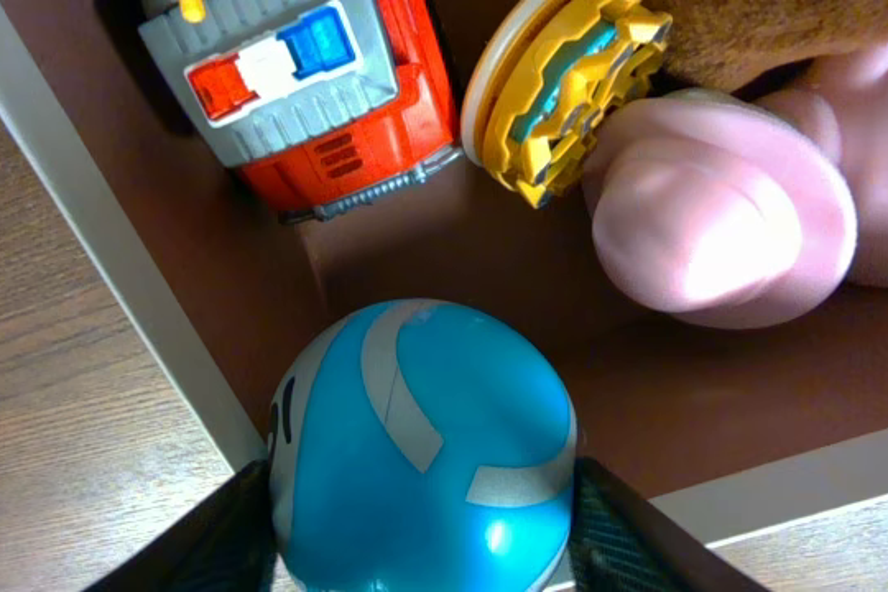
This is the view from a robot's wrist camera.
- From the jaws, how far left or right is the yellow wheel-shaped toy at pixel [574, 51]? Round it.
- To be in line with the yellow wheel-shaped toy, the fingertips should slide 3 centimeters to the right.
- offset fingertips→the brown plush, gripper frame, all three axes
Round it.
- Your fingertips get to the brown plush if you move the hand 6 centimeters to the right, 7 centimeters up and 5 centimeters forward.
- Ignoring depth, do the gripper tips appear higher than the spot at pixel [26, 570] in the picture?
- Yes.
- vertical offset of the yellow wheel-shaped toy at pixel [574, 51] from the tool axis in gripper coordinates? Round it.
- The gripper's vertical error to the yellow wheel-shaped toy at pixel [574, 51], expressed in its own frame, is 7 centimeters up.
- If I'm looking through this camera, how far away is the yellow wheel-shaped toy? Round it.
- The range from the camera to the yellow wheel-shaped toy is 11 centimeters.
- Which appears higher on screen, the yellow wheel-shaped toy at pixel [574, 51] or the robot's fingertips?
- In the photo, the yellow wheel-shaped toy at pixel [574, 51] appears higher than the robot's fingertips.
